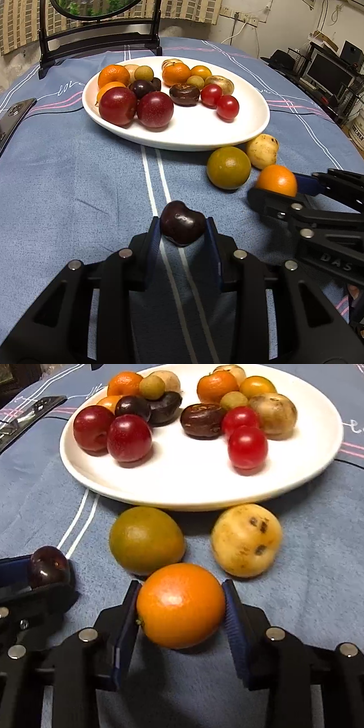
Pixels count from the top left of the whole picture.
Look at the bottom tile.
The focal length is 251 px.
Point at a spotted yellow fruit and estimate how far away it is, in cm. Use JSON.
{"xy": [246, 540], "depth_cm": 11.6}
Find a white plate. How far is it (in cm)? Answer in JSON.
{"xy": [206, 498], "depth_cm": 12.9}
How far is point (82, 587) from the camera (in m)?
0.144
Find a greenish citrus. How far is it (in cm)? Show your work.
Pixel: (146, 540)
Edges: (111, 554), (177, 524)
Apparent size = √((177 - 111)² + (554 - 524)²) = 72 px
Actual size ≈ 3.9 cm
Depth = focal length · actual size / apparent size = 251 · 3.9 / 72 = 13.6 cm
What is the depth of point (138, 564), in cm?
12.6
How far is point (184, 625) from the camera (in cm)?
9.1
